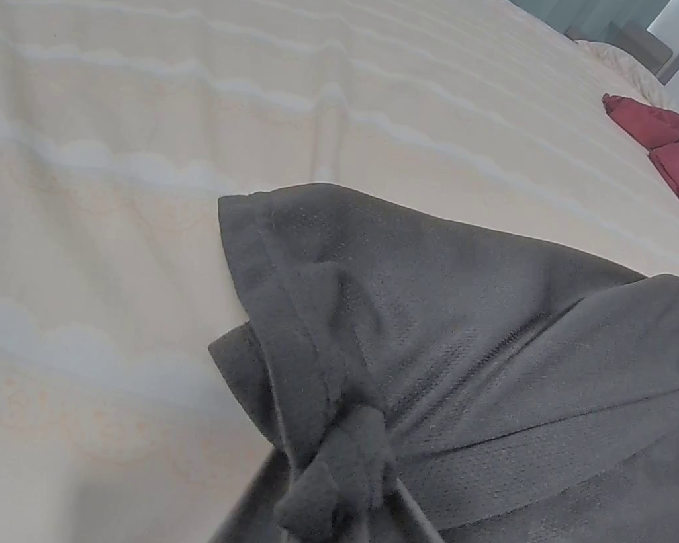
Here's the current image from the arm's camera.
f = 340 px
**Question:** Depth reading at the point at (466, 308) (inches)? Round it.
**Answer:** 5 in

**Question:** So how far away from us is the point at (489, 272) in this picture?
[a] 6 in [b] 1 in [c] 13 in [d] 3 in
**Answer:** [a]

**Question:** Estimate the camera's range to the point at (338, 190).
[a] 11 in [b] 5 in [c] 1 in [d] 2 in
**Answer:** [b]

